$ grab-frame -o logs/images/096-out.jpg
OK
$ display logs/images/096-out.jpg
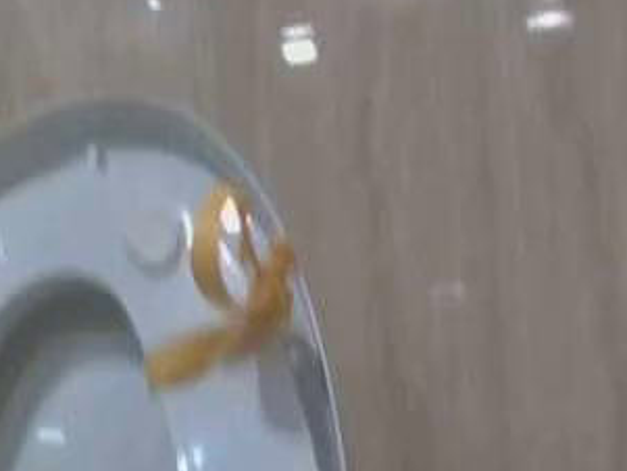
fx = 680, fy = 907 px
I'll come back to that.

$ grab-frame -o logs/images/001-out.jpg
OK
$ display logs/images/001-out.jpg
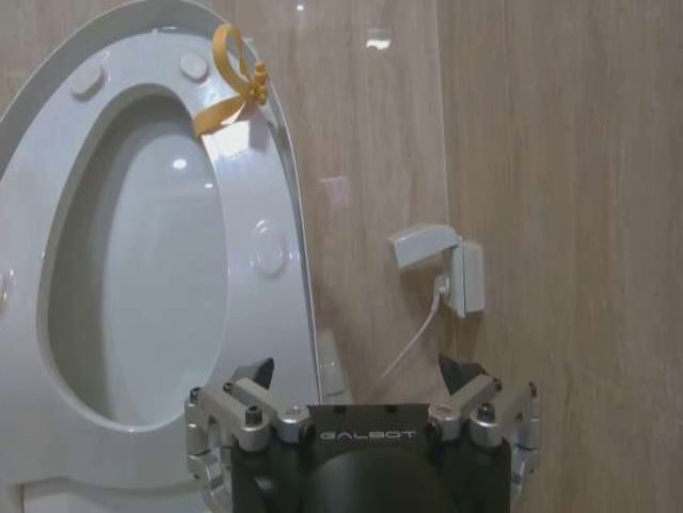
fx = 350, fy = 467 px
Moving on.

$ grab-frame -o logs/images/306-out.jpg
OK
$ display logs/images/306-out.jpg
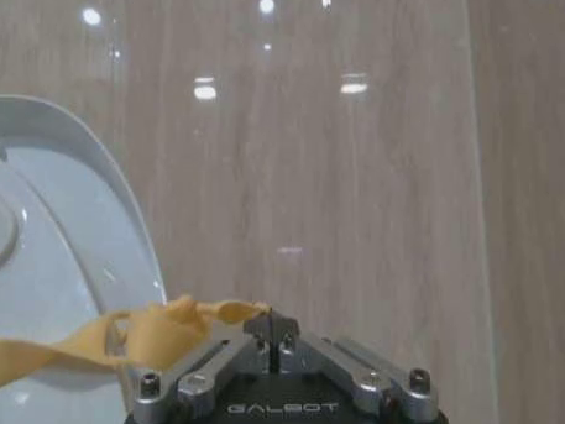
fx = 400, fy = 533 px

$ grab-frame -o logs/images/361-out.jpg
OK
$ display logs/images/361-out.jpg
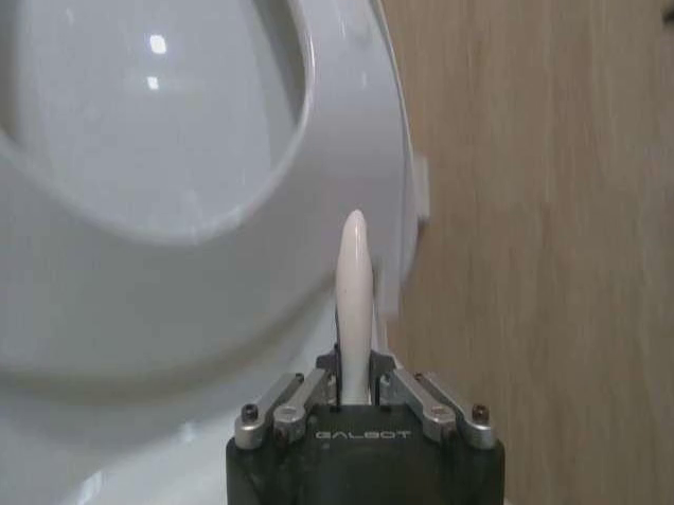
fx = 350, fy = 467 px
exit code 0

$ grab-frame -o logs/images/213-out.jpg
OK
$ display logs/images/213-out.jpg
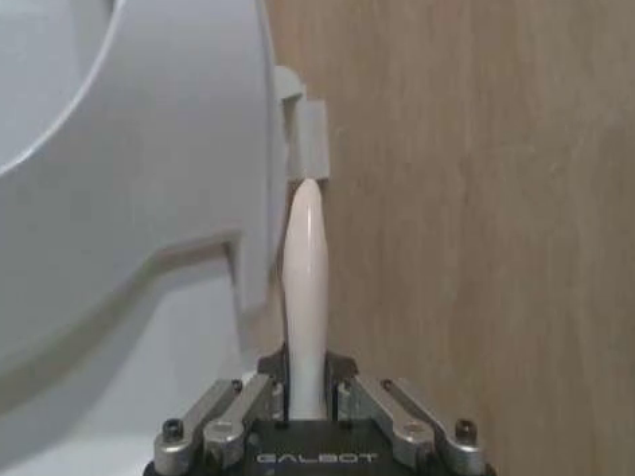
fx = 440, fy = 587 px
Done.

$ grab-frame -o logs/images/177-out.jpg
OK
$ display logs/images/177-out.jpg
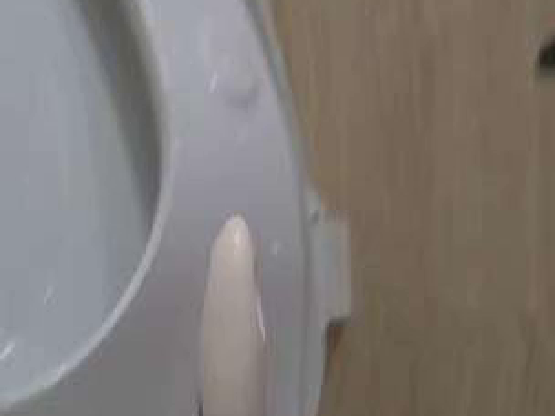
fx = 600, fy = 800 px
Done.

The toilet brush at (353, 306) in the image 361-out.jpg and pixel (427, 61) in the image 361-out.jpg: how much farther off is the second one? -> About 452 mm.
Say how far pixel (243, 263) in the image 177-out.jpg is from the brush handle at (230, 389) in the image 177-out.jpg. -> That's roughly 31 mm.
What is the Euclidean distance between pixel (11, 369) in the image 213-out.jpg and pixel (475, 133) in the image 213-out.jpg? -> 453 mm
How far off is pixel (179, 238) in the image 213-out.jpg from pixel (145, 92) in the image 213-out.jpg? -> It's about 63 mm.
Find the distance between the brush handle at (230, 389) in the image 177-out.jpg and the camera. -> 181 mm, roughly.
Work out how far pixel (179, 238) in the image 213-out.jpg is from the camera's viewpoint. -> The camera is 246 mm from pixel (179, 238) in the image 213-out.jpg.
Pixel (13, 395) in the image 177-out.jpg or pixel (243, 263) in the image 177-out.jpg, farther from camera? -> That's pixel (13, 395) in the image 177-out.jpg.
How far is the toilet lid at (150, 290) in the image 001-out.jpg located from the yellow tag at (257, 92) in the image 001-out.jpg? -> They're about 224 mm apart.
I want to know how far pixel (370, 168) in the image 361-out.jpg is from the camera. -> Maybe 274 mm.
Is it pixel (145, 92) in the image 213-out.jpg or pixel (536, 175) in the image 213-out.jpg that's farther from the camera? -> Pixel (536, 175) in the image 213-out.jpg.
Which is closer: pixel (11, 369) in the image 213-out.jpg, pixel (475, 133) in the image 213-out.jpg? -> Pixel (11, 369) in the image 213-out.jpg, I think.
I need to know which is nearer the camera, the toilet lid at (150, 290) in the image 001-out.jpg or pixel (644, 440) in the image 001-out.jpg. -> Pixel (644, 440) in the image 001-out.jpg is nearer.
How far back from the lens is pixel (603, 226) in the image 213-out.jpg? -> It's about 449 mm away.
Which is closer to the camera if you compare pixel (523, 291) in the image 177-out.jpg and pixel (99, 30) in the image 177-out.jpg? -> Looks like pixel (99, 30) in the image 177-out.jpg.
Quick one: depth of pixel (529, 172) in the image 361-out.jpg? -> Somewhere near 498 mm.
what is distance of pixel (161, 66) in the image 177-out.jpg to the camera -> Its depth is about 322 mm.
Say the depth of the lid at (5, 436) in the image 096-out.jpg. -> 438 mm, roughly.
